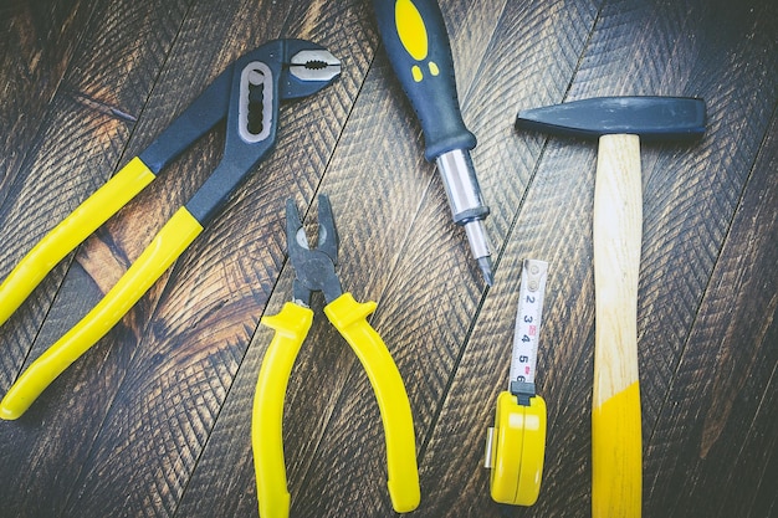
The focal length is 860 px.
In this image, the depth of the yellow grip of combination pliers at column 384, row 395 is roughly 42 centimeters.
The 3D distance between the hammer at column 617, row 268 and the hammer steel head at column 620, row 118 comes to 8 centimeters.
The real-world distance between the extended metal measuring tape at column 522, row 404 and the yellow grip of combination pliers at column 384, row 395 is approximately 7 centimeters.
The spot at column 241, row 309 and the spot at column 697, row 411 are 25 centimeters apart.
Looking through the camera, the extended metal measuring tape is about 43 centimeters away.
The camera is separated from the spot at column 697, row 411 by 45 centimeters.
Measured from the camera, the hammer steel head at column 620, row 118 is 45 centimeters away.
